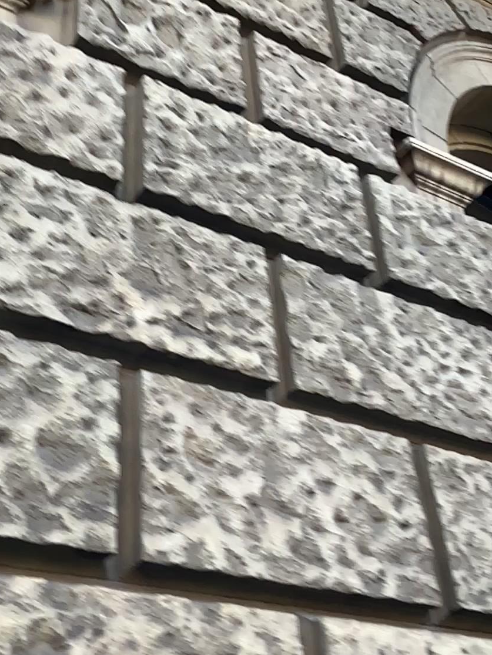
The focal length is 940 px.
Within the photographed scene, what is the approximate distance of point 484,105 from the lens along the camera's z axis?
4.60 m

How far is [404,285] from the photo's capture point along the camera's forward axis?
2.98 metres

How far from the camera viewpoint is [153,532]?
203 centimetres

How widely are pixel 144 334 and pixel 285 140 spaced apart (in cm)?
105

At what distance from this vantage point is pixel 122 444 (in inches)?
82.5

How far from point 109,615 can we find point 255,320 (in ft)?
2.97

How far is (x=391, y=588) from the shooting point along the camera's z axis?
91.7 inches

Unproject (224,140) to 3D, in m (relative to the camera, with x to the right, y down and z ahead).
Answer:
(-0.07, -0.57, 2.84)

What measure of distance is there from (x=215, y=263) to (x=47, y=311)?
1.83ft

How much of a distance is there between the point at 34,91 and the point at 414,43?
212cm

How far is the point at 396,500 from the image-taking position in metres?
2.48

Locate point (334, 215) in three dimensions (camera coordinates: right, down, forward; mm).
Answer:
(281, -356, 2953)

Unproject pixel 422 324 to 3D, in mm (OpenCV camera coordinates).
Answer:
(551, -8, 2939)

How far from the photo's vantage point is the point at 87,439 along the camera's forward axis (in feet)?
6.68

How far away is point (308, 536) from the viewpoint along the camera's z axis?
7.38 ft

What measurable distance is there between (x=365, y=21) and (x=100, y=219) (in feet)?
6.36

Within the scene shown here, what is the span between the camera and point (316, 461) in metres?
2.39
